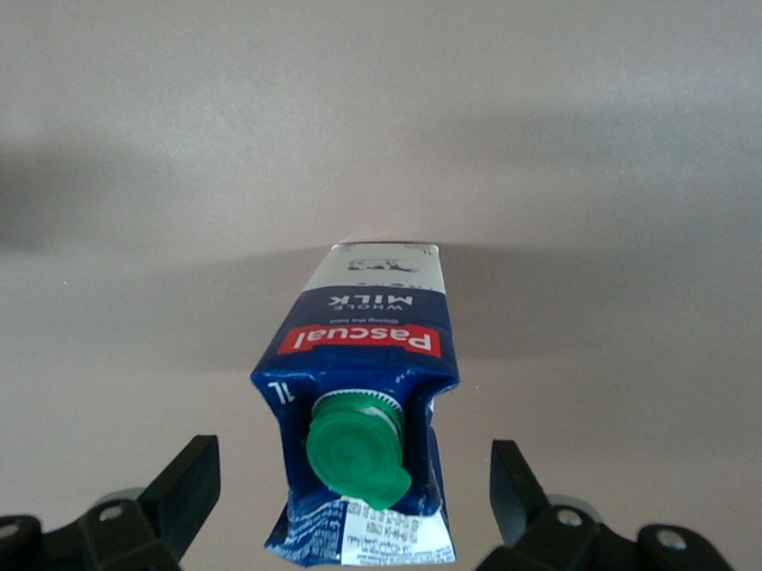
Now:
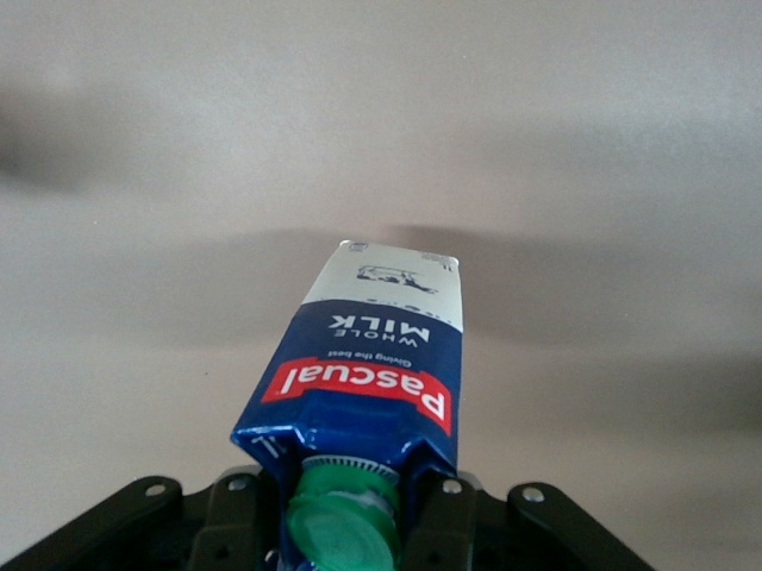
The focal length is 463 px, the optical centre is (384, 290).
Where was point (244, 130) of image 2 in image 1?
[228, 175]
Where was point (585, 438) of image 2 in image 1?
[618, 493]
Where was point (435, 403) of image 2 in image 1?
moved
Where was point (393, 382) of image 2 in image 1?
moved
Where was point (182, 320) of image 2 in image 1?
[169, 384]
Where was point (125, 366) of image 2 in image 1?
[108, 435]
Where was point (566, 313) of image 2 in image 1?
[595, 361]
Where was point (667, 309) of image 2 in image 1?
[707, 353]
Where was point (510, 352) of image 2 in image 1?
[533, 405]
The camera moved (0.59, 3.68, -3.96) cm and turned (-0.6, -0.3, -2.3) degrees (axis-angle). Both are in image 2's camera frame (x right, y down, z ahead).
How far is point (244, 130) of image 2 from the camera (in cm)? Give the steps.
Match in image 1: (228, 175)
Lens distortion: small
With the camera's turn undone = (228, 175) rotated by (0.6, 0.3, 2.3) degrees = (235, 164)
Shift in y = 164 - 130 = 34 px
Pixels from centre = 164 - 290 = -126 px
Depth = (focal length * move down - pixels from centre * move ahead) / shift = (463 * 3.68 - (-126) * (-3.96)) / 34 = (1703.84 - 498.96) / 34 = 1204.88 / 34 = 35.4 cm
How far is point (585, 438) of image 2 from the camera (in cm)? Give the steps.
Match in image 1: (618, 493)
Lens distortion: small
With the camera's turn undone = (618, 493) rotated by (0.6, 0.3, 2.3) degrees = (612, 497)
Shift in y = 497 - 438 = 59 px
Pixels from centre = 497 - 290 = 207 px
Depth = (focal length * move down - pixels from centre * move ahead) / shift = (463 * 3.68 - 207 * (-3.96)) / 59 = (1703.84 - (-819.72)) / 59 = 2523.56 / 59 = 42.8 cm
